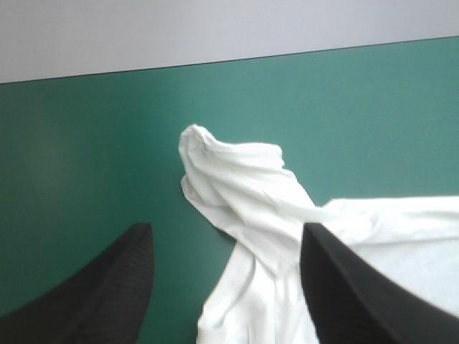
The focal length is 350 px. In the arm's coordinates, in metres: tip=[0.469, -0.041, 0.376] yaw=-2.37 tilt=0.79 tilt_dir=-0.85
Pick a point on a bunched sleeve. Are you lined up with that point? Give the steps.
Bunched sleeve: pixel (236, 190)
Where the gripper would land, going straight down: (218, 296)
Offset right in the image: about 0.022 m
Offset up in the image: about 0.115 m
Image right, in the arm's axes = (cos(yaw), sin(yaw)) = (cos(-2.37), sin(-2.37)) = (-0.717, -0.697)
Image up, in the arm's axes = (-sin(yaw), cos(yaw)) = (0.697, -0.717)
Move = offset right * image right + offset up * image up = 0.022 * (-0.717, -0.697) + 0.115 * (0.697, -0.717) = (0.064, -0.098) m
Target = tip + move = (0.469, -0.041) + (0.064, -0.098) = (0.533, -0.139) m
Length of the move = sqrt(0.064^2 + (-0.098)^2) = 0.117 m
Lined up (within 0.02 m)? 0.117 >= 0.02, so no
